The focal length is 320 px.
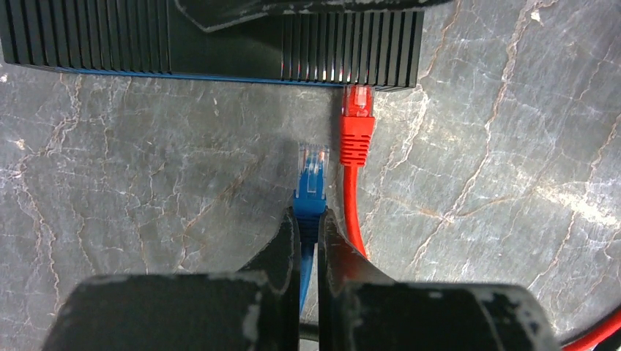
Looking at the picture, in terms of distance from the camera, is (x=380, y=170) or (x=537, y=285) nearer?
(x=380, y=170)

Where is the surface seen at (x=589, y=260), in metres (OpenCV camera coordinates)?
(0.159, 0.049, 0.182)

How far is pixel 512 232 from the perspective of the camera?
0.562 feet

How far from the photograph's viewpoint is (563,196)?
0.17 m

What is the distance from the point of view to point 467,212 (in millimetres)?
165

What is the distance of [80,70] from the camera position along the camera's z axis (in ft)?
0.37

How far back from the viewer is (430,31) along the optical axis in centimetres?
14.2

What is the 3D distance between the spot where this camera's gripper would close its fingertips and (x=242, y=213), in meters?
0.03

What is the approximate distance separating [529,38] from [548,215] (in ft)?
0.31

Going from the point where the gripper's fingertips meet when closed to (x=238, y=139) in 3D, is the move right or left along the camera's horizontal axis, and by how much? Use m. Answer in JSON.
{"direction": "left", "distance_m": 0.033}

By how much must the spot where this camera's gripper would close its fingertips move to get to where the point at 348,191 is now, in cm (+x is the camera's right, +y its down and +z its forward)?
(1.7, -1.2, -0.7)

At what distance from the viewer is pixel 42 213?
0.14 metres

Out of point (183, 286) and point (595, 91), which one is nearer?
point (183, 286)

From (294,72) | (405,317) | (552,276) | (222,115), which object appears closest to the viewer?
(405,317)

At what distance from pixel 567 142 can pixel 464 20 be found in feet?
0.28

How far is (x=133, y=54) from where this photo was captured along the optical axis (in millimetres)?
106

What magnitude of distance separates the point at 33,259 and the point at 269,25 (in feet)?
0.49

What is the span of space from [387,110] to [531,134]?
0.254 feet

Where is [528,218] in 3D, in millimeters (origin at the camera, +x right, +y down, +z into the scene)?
(115, 22, 170)

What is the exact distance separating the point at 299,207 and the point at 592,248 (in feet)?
0.58

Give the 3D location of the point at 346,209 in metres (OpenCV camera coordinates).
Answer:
(0.014, 0.015, 0.147)

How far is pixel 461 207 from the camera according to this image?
0.16m

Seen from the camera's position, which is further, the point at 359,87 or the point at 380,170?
the point at 380,170

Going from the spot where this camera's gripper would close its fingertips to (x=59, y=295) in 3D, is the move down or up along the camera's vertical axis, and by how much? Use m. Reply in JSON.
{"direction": "down", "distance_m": 0.038}

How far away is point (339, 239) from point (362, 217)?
2.19 inches

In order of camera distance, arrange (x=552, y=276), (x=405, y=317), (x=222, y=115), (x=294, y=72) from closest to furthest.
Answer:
(x=405, y=317) < (x=294, y=72) < (x=222, y=115) < (x=552, y=276)

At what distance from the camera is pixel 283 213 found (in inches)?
6.00
